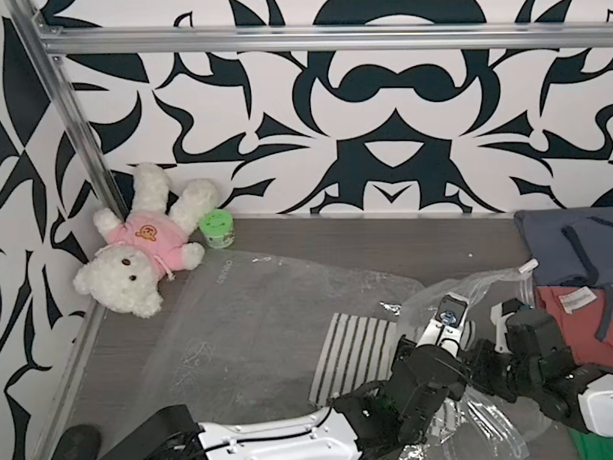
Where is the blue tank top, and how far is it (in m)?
(586, 245), 1.149 m
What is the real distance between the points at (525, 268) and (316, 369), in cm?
39.3
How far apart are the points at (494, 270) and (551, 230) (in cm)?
27.4
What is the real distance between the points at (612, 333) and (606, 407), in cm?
43.1
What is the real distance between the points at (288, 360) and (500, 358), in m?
0.375
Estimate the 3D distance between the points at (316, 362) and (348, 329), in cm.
8.8
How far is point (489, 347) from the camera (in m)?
0.822
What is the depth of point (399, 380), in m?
0.610
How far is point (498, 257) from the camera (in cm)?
115.2
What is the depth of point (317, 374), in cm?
97.4
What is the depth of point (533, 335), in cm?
71.2
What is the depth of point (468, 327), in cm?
96.9
